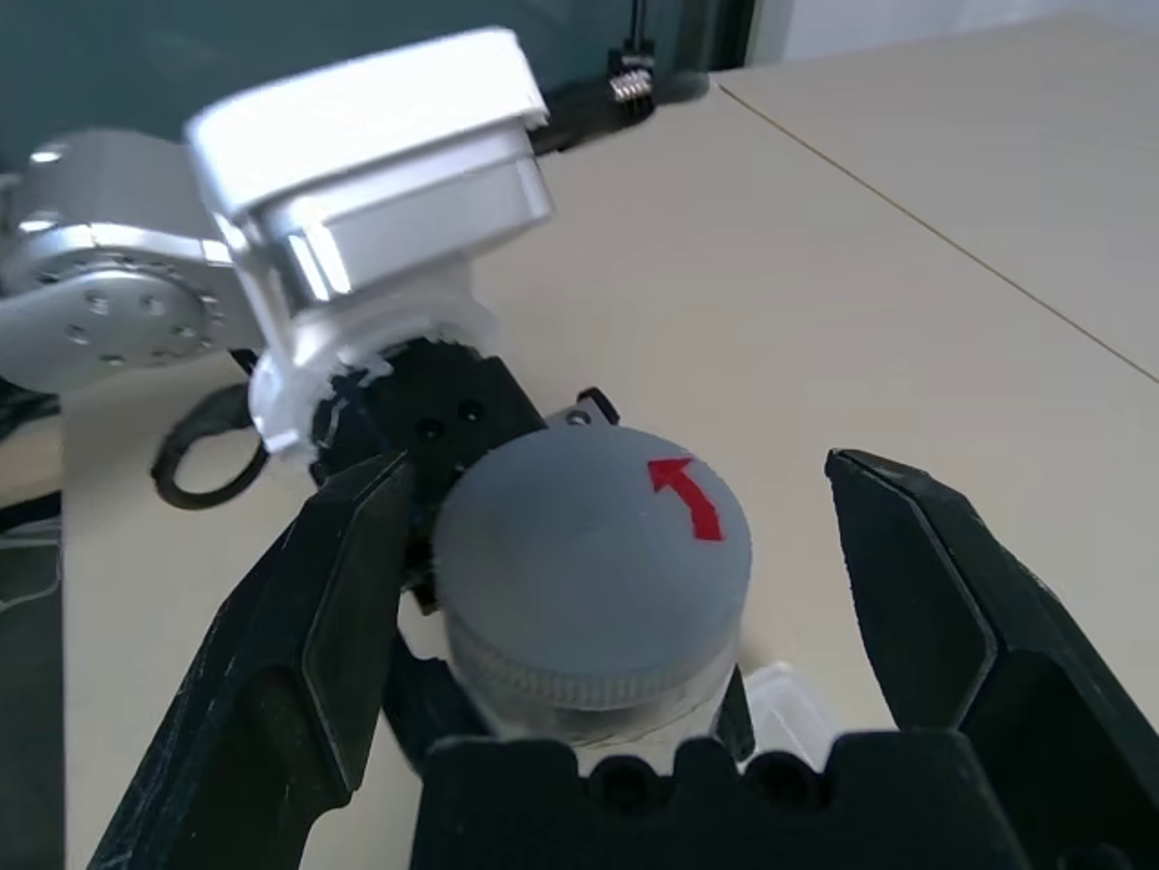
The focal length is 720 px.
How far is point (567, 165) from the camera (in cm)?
65.3
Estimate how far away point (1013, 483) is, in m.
0.382
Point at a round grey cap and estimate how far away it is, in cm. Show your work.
Location: (593, 551)
Endpoints: (435, 567), (748, 567)
Apparent span = 748 - 435 = 313 px
True span ≈ 4.8 cm
Depth = focal length * true span / apparent span = 720 * 4.8 / 313 = 11.0 cm
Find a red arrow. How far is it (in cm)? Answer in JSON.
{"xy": [665, 472], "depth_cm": 11.8}
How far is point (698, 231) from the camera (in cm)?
56.9
